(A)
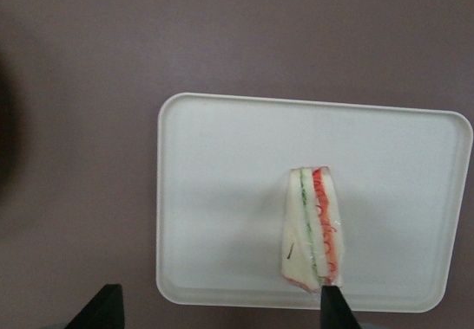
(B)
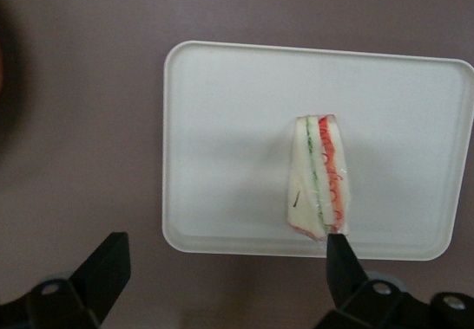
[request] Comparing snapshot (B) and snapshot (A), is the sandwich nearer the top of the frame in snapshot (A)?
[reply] no
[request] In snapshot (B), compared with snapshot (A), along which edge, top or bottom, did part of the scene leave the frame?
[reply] top
